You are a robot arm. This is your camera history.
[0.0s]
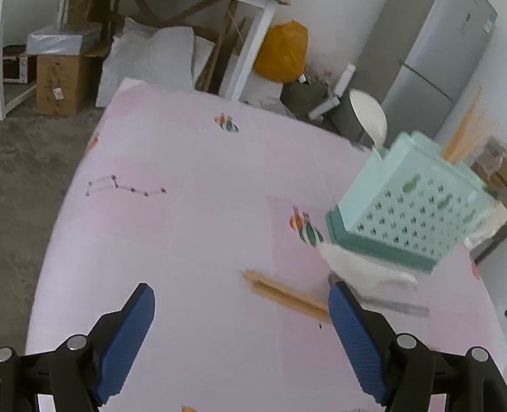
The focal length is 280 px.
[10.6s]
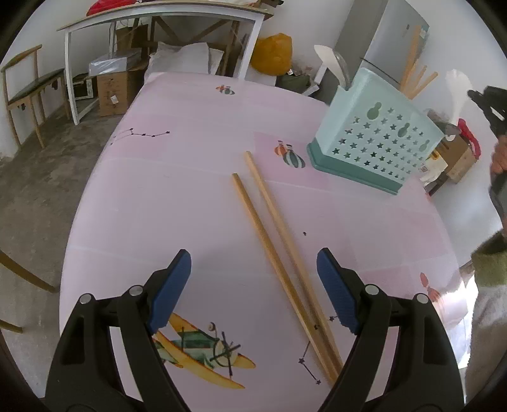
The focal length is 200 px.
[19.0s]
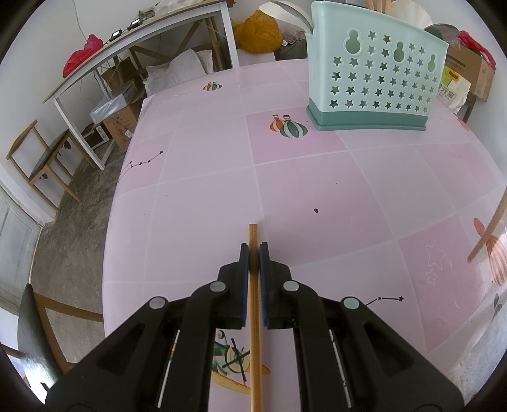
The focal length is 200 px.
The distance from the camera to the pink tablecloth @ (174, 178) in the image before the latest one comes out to 172 mm.
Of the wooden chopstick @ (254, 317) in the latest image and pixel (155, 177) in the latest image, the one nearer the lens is the wooden chopstick @ (254, 317) in the latest image.
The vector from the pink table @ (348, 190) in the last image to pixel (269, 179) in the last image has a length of 70 mm.
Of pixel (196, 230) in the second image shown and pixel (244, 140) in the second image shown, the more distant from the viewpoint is pixel (244, 140) in the second image shown.
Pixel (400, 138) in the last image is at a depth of 180 mm.
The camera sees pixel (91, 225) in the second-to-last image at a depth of 118 mm.
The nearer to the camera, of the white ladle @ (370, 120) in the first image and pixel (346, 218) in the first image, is the white ladle @ (370, 120) in the first image.
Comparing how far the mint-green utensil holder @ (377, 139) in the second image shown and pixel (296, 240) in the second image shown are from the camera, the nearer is pixel (296, 240) in the second image shown.
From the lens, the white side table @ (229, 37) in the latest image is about 620 mm away.
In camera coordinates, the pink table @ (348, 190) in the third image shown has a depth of 151 mm.
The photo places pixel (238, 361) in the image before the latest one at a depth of 93 mm.
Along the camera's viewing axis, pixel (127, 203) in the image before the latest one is 141 mm out.
